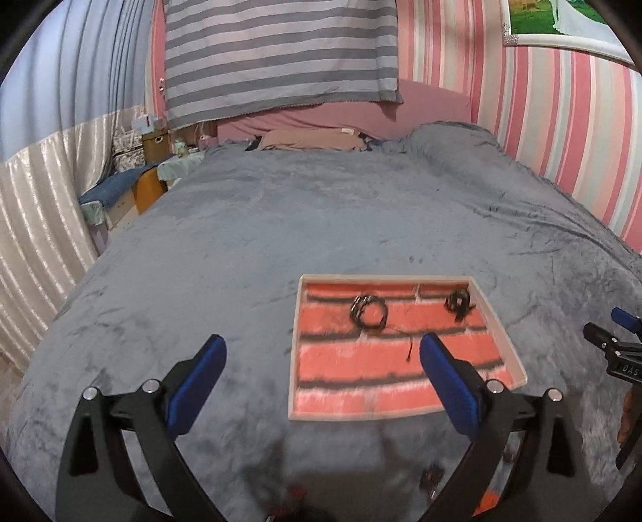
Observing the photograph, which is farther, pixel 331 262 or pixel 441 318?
pixel 331 262

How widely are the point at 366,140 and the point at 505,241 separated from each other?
1312mm

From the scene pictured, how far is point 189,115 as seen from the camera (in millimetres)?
1398

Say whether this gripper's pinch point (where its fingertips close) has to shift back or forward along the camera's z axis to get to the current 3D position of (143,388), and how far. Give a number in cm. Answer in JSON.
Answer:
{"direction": "back", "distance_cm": 6.8}

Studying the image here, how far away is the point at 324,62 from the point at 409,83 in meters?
0.657

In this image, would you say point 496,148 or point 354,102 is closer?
point 496,148

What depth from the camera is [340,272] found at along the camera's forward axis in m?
0.478

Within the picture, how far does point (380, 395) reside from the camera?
0.907ft

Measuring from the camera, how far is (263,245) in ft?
1.793

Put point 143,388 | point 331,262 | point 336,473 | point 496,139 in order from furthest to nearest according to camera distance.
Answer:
1. point 496,139
2. point 331,262
3. point 336,473
4. point 143,388

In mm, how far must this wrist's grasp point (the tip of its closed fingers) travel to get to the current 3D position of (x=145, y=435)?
101

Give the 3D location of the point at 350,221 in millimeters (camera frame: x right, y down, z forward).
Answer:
(75, -111, 644)

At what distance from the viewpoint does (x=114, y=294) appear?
386 mm

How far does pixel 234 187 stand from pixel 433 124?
1432 mm

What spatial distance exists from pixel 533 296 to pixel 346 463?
512 millimetres

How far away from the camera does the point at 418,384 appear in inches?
11.27

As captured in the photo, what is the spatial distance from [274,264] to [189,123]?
166.5 centimetres

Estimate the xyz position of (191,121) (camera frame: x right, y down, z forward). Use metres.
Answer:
(-0.968, -1.053, 1.428)

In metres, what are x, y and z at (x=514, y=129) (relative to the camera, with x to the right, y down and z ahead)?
(1.287, -0.895, 1.087)

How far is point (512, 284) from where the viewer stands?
1.451ft

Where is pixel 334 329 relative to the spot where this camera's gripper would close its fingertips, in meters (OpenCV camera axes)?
(0.020, 0.065, 0.236)

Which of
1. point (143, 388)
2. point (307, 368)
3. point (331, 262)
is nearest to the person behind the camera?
point (143, 388)

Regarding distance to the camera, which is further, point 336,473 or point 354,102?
point 354,102

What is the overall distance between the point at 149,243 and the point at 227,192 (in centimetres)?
34.5

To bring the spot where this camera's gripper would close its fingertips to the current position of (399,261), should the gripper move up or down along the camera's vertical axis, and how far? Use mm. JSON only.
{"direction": "up", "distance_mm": 39}

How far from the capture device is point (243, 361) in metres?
0.312

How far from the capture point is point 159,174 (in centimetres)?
145.4
